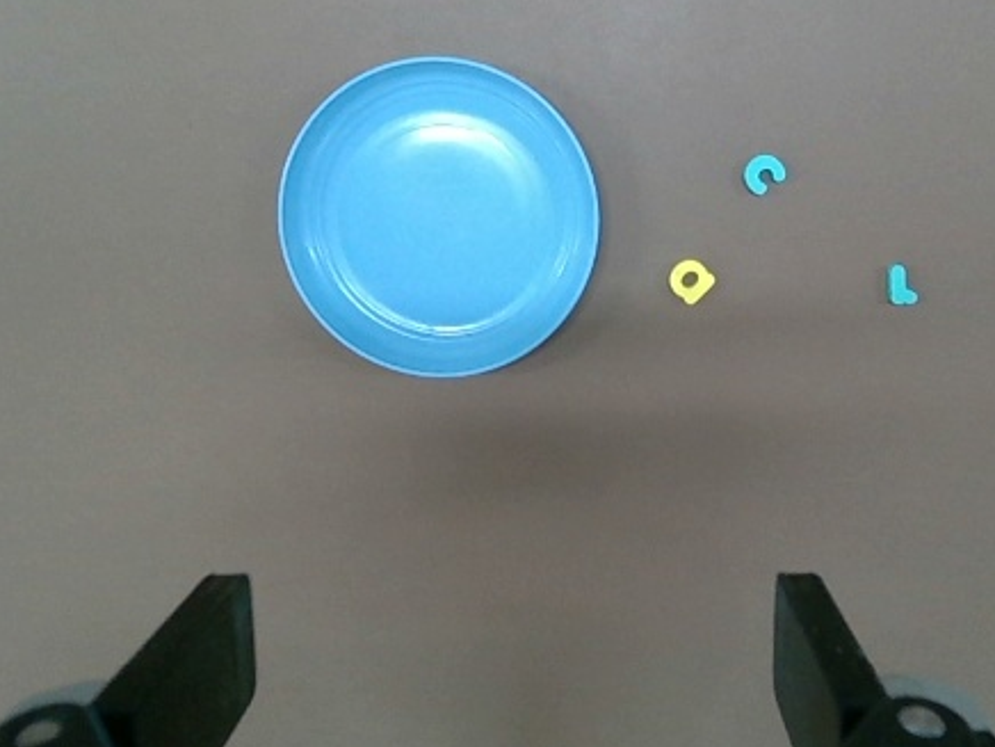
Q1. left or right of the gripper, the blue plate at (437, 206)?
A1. I'd say left.

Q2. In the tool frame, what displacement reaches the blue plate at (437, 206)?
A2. It's 0.076 m left, 0.059 m up and 0.401 m forward.

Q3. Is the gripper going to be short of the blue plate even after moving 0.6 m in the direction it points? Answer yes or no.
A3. No

